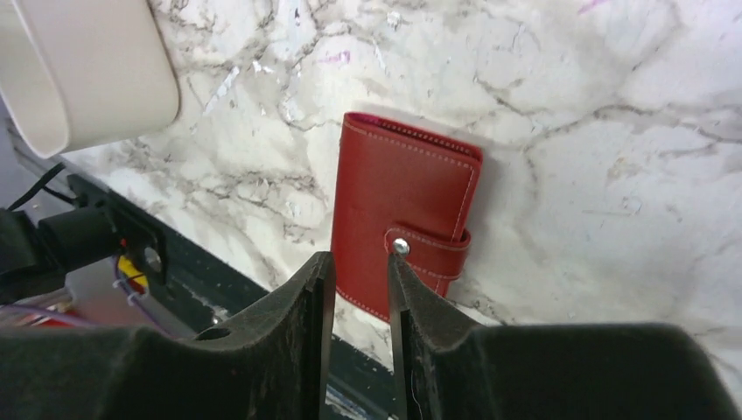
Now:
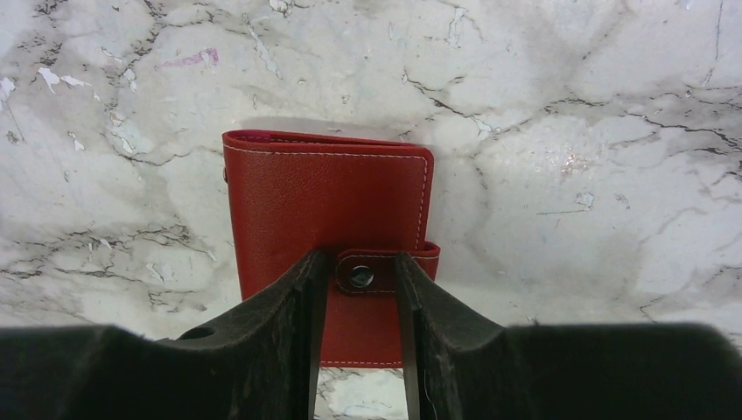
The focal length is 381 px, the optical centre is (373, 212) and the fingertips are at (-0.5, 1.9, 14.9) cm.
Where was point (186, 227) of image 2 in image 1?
[313, 178]
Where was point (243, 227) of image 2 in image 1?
[341, 190]
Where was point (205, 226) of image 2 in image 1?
[325, 179]
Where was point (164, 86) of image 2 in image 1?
[316, 75]
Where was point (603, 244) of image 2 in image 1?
[650, 254]
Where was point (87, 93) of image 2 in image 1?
[274, 77]
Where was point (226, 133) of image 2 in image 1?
[346, 113]
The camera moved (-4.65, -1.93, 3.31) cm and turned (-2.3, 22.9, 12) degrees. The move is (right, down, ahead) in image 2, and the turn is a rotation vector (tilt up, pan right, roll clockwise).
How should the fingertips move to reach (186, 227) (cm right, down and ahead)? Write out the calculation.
In image 1: (313, 178)
Lens distortion: small
Corrected for the turn = (313, 178) rotated by (2.3, -22.9, -12) degrees = (128, 189)
Shift in x = 128 - 186 = -58 px
Pixels from centre = 128 - 373 = -245 px
Depth = (focal length * move right - pixels from centre * move ahead) / shift = (381 * (-4.65) - (-245) * 3.31) / (-58) = (-1771.65 - (-810.95)) / (-58) = -960.7 / (-58) = 16.6 cm
Right of the camera = (x - centre x) * depth / focal length = (186 - 373) * 16.6 / 381 = -8.1 cm
Down from the camera = (y - centre y) * depth / focal length = (227 - 212) * 16.6 / 381 = 0.7 cm
From the fingertips = (right, down, depth) - fingertips = (-8.1, 0.7, 16.6) - (-0.5, 1.9, 14.9) = (-7.6, -1.2, 1.7) cm
Would the fingertips close on that exact spot? no
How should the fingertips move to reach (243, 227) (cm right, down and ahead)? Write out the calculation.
In image 1: (341, 190)
Lens distortion: small
Corrected for the turn = (341, 190) rotated by (2.3, -22.9, -12) degrees = (167, 196)
Shift in x = 167 - 243 = -76 px
Pixels from centre = 167 - 373 = -206 px
Depth = (focal length * move right - pixels from centre * move ahead) / shift = (381 * (-4.65) - (-206) * 3.31) / (-76) = (-1771.65 - (-681.86)) / (-76) = -1089.79 / (-76) = 14.3 cm
Right of the camera = (x - centre x) * depth / focal length = (243 - 373) * 14.3 / 381 = -4.9 cm
Down from the camera = (y - centre y) * depth / focal length = (227 - 212) * 14.3 / 381 = 0.6 cm
From the fingertips = (right, down, depth) - fingertips = (-4.9, 0.6, 14.3) - (-0.5, 1.9, 14.9) = (-4.4, -1.3, -0.6) cm
Would the fingertips close on that exact spot? maybe
